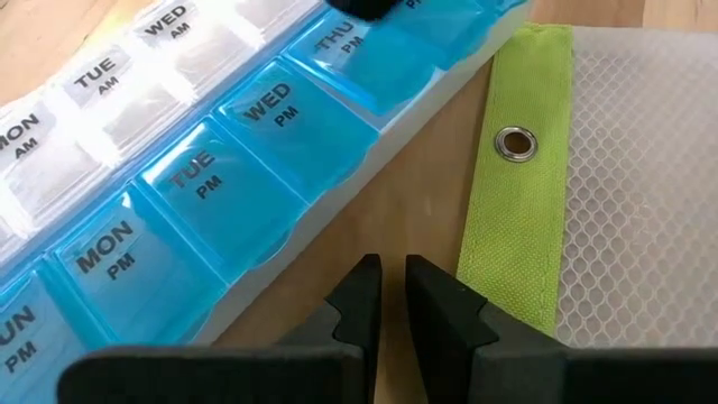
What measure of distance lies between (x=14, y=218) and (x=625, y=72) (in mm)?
191

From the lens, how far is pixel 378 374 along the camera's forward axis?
0.096 meters

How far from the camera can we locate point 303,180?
9.1 cm

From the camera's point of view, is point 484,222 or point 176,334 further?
point 484,222

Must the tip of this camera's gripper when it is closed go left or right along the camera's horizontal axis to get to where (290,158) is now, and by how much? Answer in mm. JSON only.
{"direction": "left", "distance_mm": 28}

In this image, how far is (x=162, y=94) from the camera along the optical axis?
10.3 centimetres

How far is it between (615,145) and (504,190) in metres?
0.040

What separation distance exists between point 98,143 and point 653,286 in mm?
159

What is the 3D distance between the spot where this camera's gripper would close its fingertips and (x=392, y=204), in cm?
2.0

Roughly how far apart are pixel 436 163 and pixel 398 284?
4.1 centimetres

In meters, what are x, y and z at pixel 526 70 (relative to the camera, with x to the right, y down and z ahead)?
(0.058, -0.048, 0.128)

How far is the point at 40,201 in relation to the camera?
9.4 centimetres

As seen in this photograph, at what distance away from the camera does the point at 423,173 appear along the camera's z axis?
117mm

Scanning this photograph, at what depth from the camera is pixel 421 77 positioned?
9.7cm

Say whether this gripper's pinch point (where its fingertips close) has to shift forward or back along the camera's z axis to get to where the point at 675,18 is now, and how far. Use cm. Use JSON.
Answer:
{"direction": "forward", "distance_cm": 2.3}

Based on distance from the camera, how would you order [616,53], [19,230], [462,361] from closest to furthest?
[462,361] < [19,230] < [616,53]

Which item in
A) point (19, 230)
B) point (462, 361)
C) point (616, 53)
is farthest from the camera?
point (616, 53)

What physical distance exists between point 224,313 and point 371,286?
38 mm

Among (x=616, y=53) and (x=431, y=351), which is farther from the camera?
(x=616, y=53)

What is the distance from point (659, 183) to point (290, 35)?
0.395 feet

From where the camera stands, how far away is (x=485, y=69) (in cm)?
13.0

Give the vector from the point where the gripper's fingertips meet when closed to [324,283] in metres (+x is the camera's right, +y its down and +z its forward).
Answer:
(-0.021, 0.004, -0.002)

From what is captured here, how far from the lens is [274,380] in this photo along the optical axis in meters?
0.035

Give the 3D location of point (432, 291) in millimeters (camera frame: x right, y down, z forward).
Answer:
(15, 19, 78)

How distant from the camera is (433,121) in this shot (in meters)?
0.123

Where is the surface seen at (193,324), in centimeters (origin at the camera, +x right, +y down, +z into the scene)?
(-3.8, 2.7, 8.1)

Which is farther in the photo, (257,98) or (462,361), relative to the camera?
(257,98)
